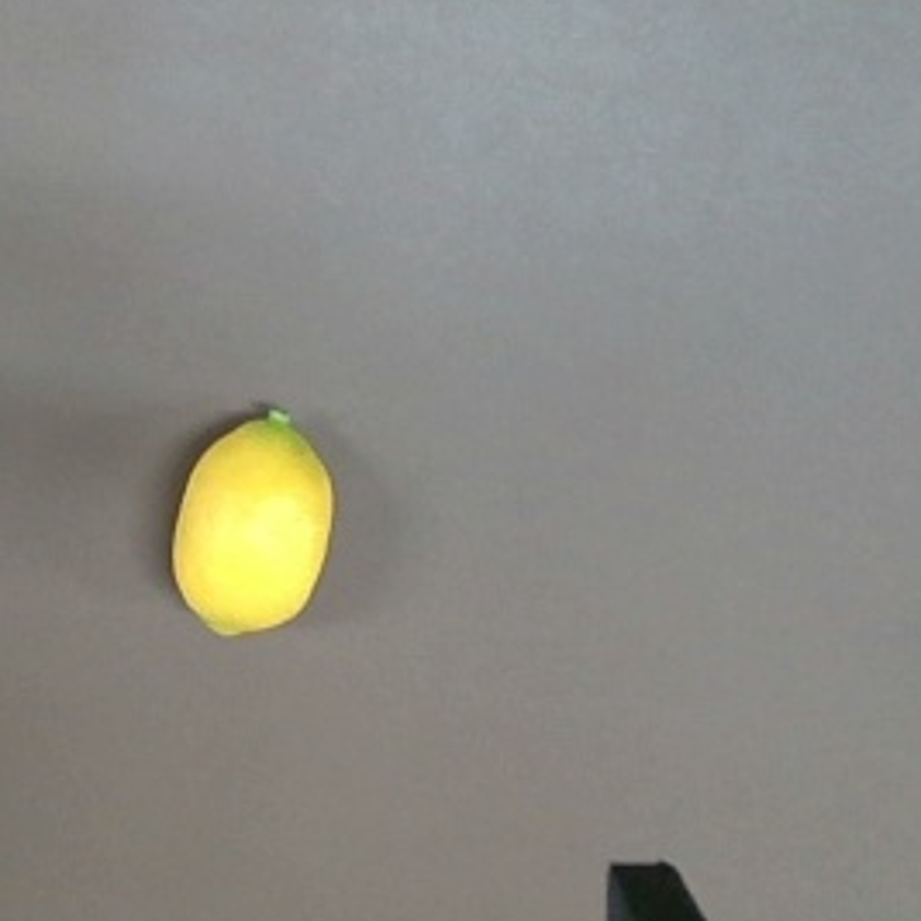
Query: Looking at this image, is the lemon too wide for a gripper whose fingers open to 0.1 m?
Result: No
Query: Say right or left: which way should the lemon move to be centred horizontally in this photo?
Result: Right
